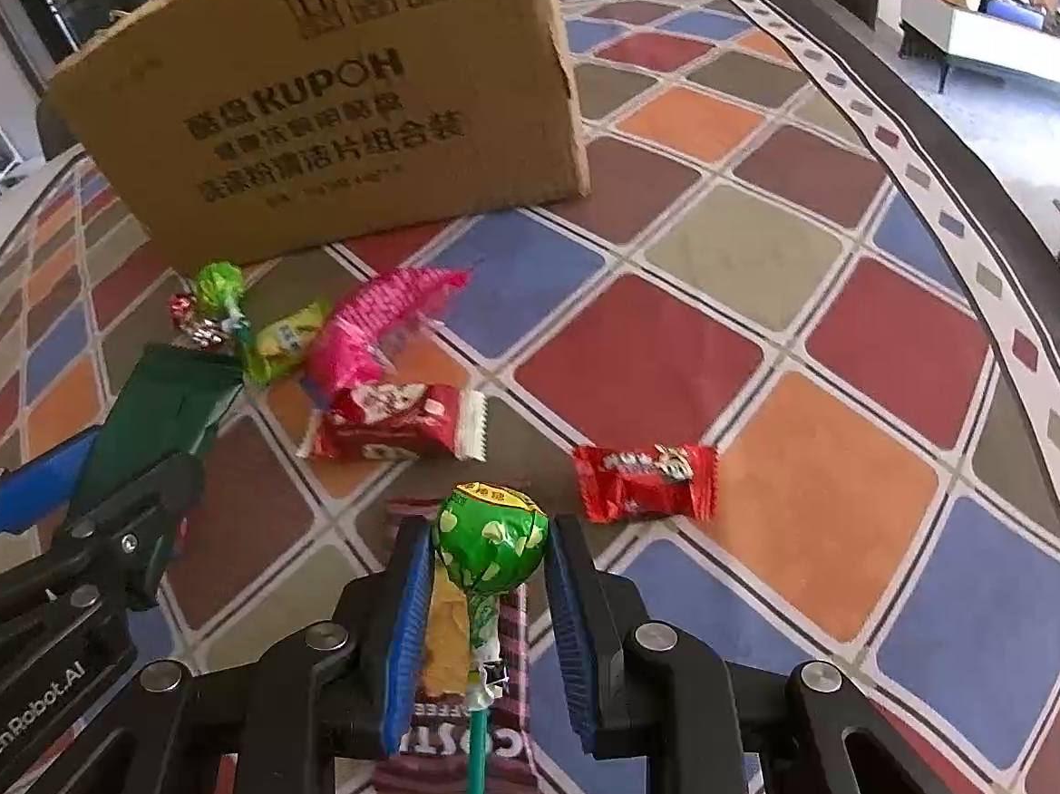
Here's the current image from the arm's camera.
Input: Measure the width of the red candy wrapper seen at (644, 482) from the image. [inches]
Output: 0.7 inches, roughly.
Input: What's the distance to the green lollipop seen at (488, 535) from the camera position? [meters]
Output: 0.107 meters or so.
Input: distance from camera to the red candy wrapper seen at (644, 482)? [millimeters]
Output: Approximately 147 millimeters.
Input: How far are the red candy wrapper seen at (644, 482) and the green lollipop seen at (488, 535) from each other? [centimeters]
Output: About 5.8 centimeters.
